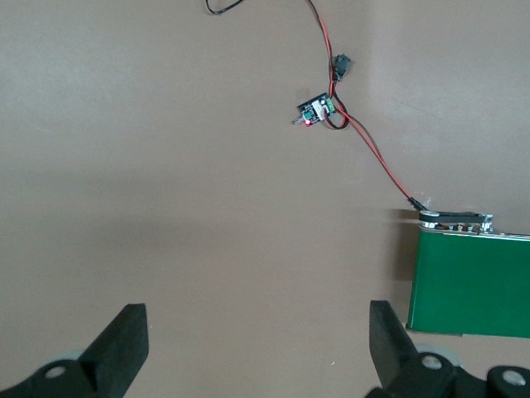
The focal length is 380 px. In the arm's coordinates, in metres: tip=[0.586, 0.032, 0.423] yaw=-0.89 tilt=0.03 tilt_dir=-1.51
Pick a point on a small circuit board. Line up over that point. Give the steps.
Small circuit board: at (319, 107)
Spot straight below the gripper: (271, 179)
Error right in the image: about 0.075 m
Error up in the image: about 0.108 m
Image right, in the arm's axes = (cos(yaw), sin(yaw)) = (cos(-0.89), sin(-0.89)) = (0.629, -0.777)
Image up, in the arm's axes = (-sin(yaw), cos(yaw)) = (0.777, 0.629)
Move = error right * image right + error up * image up = 0.075 * (0.629, -0.777) + 0.108 * (0.777, 0.629) = (0.131, 0.010) m
Goal = tip + move = (0.586, 0.032) + (0.131, 0.010) = (0.717, 0.042) m
Distance to move = sqrt(0.131^2 + 0.010^2) = 0.131 m
Lined up before moving (within 0.02 m)? 0.131 >= 0.02, so no
